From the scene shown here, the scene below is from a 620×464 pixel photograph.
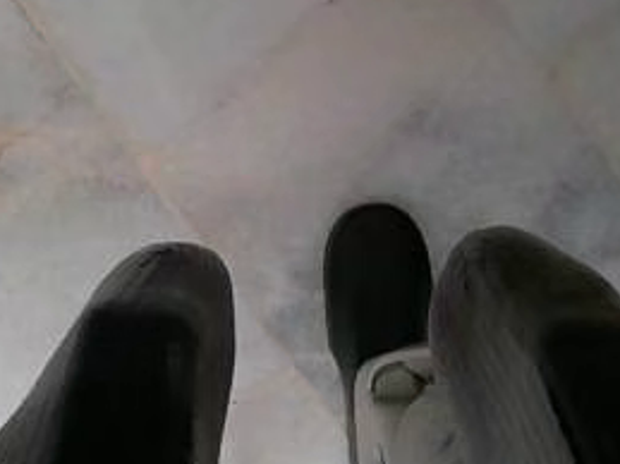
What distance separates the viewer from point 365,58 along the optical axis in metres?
0.661

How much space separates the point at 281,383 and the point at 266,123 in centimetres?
17.8

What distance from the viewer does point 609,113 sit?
66.9 cm

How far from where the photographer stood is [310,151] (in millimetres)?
665

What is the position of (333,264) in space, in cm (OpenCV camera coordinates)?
(1.5, 2.1, 65.5)

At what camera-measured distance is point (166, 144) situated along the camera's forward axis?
0.661 metres

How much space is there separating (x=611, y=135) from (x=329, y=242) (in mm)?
204

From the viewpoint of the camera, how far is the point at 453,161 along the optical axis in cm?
66.8

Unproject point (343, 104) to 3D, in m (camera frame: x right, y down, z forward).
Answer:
(0.022, -0.087, 0.663)

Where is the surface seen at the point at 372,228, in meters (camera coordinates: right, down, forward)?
(0.041, -0.003, 0.652)

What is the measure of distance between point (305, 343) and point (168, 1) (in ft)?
0.819

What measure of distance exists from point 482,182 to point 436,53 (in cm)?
9.2

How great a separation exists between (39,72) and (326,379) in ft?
0.938

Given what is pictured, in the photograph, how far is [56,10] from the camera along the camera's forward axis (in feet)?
2.142

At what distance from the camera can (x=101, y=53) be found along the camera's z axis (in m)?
0.656

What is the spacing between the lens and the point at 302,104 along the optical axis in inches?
26.07

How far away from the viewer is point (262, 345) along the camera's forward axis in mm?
672
